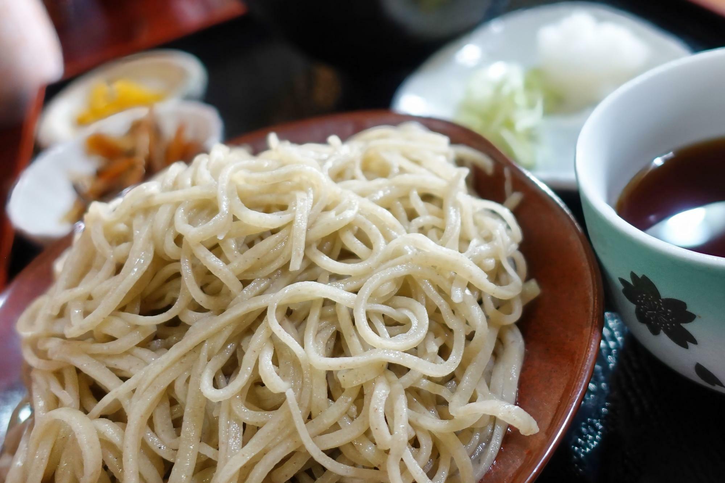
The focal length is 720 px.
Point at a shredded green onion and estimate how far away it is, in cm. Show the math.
Pixel: (506, 108)
Endpoints: (484, 67), (535, 159)
Apparent size = √((535 - 484)² + (159 - 67)²) = 105 px
Real size ≈ 4.3 cm
Depth = focal length · real size / apparent size = 720 · 4.3 / 105 = 29.5 cm
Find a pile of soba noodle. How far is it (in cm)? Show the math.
Pixel: (282, 323)
Endpoints: (32, 370), (533, 283)
Apparent size = √((533 - 32)² + (370 - 283)²) = 508 px
Real size ≈ 12.5 cm
Depth = focal length · real size / apparent size = 720 · 12.5 / 508 = 17.7 cm
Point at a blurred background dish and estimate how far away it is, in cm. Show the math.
Pixel: (75, 162)
Endpoints: (8, 214), (207, 104)
Apparent size = √((207 - 8)² + (214 - 104)²) = 227 px
Real size ≈ 9.5 cm
Depth = focal length · real size / apparent size = 720 · 9.5 / 227 = 30.1 cm
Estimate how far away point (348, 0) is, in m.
0.27
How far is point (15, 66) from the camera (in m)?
0.37
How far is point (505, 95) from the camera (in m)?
0.29
